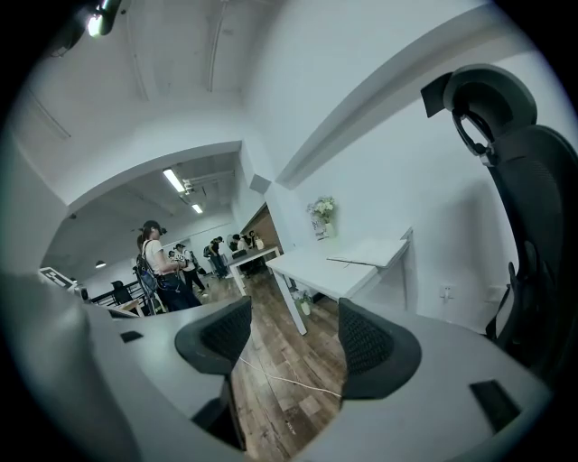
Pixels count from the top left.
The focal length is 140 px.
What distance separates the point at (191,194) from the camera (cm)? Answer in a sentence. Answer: From the viewpoint of this photo, the point at (191,194) is 374.5 cm away.
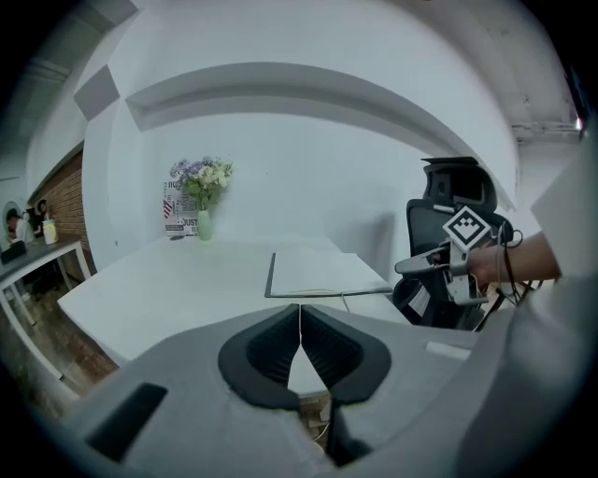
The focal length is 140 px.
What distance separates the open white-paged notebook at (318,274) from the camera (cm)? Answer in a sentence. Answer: From the viewpoint of this photo, the open white-paged notebook at (318,274) is 35.7 cm away.
